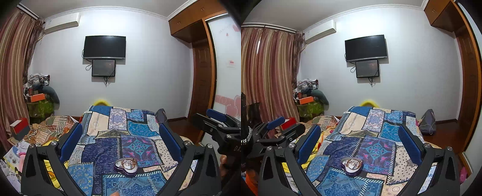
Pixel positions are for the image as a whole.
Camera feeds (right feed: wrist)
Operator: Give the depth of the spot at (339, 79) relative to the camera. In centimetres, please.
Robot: 178.8 centimetres
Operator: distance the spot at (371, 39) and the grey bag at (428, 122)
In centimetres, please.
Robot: 171.1 centimetres
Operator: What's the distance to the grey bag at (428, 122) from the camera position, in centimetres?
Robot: 120.6 centimetres
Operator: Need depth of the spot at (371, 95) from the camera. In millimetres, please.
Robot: 1685 millimetres
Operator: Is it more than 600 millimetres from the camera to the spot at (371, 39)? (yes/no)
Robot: yes
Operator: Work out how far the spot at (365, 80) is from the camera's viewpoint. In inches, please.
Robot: 64.9 inches
